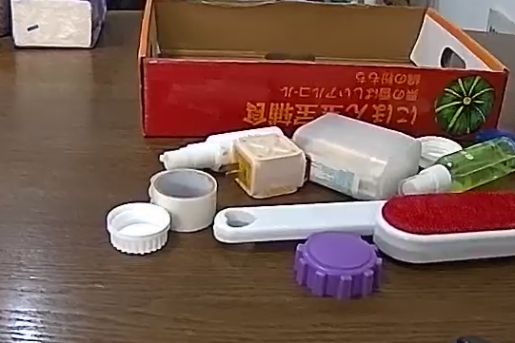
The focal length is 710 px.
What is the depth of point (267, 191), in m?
0.524
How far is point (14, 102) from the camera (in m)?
0.674
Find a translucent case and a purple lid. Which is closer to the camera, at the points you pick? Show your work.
Translucent case: pixel (356, 157), depth ≈ 51.5 cm
Purple lid: pixel (337, 264), depth ≈ 42.1 cm
Compare the depths: 42.1 < 51.5
Answer: purple lid
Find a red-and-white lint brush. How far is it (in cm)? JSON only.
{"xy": [454, 226], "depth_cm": 44.5}
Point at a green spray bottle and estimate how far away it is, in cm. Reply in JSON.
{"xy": [473, 161], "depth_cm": 53.6}
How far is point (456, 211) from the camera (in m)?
0.461
